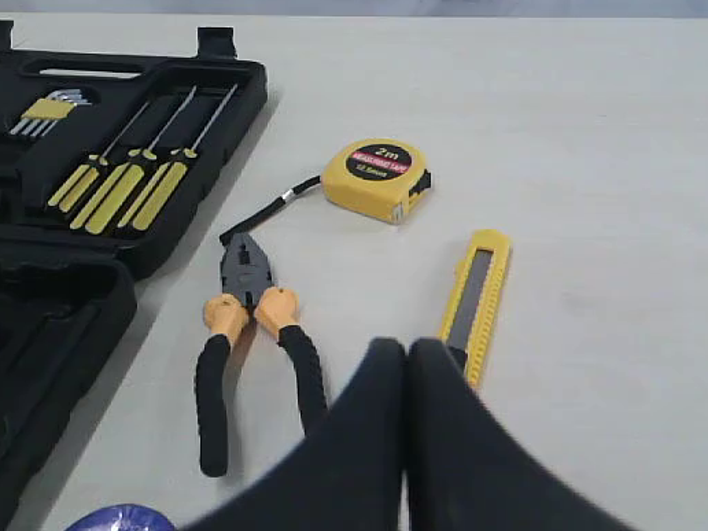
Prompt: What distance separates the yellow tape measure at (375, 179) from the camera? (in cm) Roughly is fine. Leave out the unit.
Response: 40

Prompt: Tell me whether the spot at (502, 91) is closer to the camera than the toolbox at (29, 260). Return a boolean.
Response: false

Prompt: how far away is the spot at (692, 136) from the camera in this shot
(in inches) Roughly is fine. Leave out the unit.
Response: 18

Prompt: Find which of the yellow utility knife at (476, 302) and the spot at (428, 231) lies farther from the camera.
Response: spot at (428, 231)

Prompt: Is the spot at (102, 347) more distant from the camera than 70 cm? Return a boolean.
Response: false

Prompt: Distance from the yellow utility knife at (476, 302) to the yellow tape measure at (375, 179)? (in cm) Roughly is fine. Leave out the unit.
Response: 11

